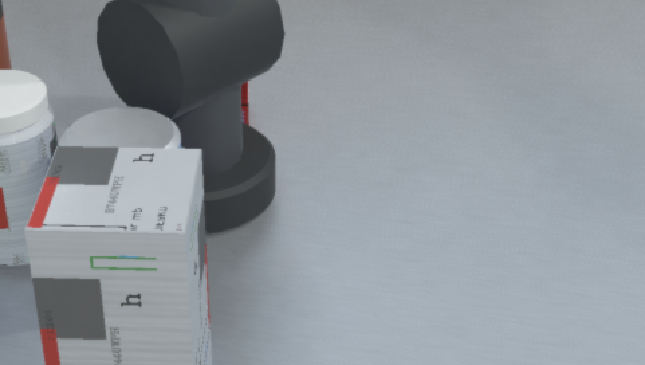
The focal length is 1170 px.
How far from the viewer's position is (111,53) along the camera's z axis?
77.4 centimetres

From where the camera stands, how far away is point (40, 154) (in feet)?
2.429

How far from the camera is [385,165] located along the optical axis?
0.891 meters

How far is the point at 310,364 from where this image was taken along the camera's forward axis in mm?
706

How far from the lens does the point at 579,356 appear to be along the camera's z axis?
2.352 feet

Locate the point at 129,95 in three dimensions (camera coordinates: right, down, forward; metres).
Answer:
(-0.129, -0.058, 0.781)

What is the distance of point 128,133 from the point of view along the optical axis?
71.3cm

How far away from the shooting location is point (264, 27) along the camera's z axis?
777mm

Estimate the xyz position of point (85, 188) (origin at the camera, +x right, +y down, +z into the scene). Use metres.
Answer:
(-0.107, 0.003, 0.524)

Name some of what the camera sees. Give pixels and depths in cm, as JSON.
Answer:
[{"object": "box", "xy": [125, 318], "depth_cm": 52.4}, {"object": "jar", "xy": [0, 159], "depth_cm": 72.5}]

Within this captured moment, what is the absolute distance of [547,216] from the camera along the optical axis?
83.8cm
